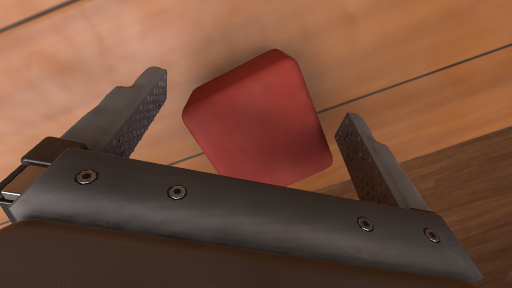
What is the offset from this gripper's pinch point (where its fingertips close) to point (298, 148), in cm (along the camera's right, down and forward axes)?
(2.7, 2.7, 1.2)

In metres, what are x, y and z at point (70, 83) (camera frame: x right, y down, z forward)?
(-0.143, -0.047, 0.187)

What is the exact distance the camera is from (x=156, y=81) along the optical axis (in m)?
0.124

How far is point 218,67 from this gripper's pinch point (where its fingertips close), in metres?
0.063

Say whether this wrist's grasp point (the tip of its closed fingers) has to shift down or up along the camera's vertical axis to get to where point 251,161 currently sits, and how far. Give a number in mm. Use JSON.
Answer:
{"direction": "down", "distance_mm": 36}

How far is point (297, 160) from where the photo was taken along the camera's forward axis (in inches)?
6.60

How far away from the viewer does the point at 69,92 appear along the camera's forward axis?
19.0 cm

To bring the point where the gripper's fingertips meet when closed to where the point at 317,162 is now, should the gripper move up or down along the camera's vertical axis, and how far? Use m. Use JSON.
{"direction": "down", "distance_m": 0.037}

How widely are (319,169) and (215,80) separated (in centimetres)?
9.9

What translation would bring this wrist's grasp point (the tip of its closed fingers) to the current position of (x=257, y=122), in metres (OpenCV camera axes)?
(0.000, 0.010, 0.001)

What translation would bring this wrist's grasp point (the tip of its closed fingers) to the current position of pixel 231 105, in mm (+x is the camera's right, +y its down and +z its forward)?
(-16, 1, -6)

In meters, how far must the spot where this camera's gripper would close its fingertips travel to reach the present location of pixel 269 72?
0.021

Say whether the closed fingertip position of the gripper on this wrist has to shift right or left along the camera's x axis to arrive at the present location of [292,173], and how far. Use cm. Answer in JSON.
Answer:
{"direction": "right", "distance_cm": 2.5}

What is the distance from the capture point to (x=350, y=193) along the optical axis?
1.384 meters

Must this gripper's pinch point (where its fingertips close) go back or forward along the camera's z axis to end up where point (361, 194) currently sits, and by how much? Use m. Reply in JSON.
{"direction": "back", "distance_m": 0.030}

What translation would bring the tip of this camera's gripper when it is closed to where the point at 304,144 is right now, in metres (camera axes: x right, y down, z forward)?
(0.031, 0.024, 0.011)

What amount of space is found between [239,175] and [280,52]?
8.8 centimetres

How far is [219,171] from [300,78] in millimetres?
81

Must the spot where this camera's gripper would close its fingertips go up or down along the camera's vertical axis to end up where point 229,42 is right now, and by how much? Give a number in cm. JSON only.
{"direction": "up", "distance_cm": 5.3}

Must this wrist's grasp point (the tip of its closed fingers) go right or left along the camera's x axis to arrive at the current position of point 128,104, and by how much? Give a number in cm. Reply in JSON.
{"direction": "left", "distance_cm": 5.5}
